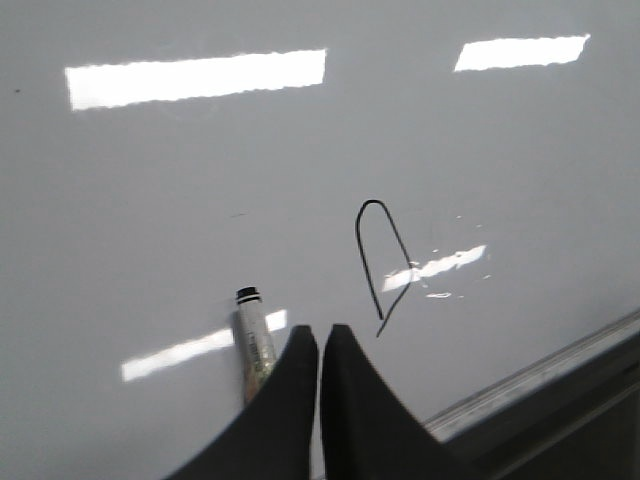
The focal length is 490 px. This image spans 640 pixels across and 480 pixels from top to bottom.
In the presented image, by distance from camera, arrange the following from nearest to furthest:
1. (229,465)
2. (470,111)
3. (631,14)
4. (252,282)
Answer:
1. (229,465)
2. (252,282)
3. (470,111)
4. (631,14)

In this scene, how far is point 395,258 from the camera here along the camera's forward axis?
15.34 inches

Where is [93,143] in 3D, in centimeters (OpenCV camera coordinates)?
(-15.3, -5.1, 33.4)

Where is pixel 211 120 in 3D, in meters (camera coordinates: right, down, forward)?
(-0.082, -0.075, 0.371)

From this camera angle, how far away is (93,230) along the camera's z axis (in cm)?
31.5

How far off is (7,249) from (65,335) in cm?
6.2

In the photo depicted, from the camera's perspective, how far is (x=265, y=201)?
0.36 metres

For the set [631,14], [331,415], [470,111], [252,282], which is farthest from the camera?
[631,14]

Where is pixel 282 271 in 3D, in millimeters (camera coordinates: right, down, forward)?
(-27, 37, 352)

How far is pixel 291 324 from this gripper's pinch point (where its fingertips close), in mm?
231

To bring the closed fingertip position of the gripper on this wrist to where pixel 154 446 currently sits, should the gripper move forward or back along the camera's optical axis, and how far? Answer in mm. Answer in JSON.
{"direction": "forward", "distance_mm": 174}

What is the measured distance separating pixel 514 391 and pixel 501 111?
0.857 ft

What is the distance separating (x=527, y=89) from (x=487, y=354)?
280 mm

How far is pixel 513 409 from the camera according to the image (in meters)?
0.38

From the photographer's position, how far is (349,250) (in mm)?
377

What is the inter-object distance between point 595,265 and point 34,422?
46.2 cm

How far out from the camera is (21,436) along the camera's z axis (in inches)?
10.60

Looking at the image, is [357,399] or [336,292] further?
[336,292]

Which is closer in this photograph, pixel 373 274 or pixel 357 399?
pixel 357 399

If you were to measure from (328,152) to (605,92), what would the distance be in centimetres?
36.1

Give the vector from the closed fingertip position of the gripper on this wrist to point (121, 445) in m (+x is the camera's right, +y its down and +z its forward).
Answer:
(-0.113, 0.096, 0.168)

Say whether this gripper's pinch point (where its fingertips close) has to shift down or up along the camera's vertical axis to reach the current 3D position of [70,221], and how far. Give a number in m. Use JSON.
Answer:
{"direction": "up", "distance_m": 0.032}

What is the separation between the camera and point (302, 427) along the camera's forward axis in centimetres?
7.3

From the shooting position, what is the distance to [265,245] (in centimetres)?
35.4

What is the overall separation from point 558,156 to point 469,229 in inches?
5.81

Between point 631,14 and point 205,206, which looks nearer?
point 205,206

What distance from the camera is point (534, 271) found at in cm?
43.6
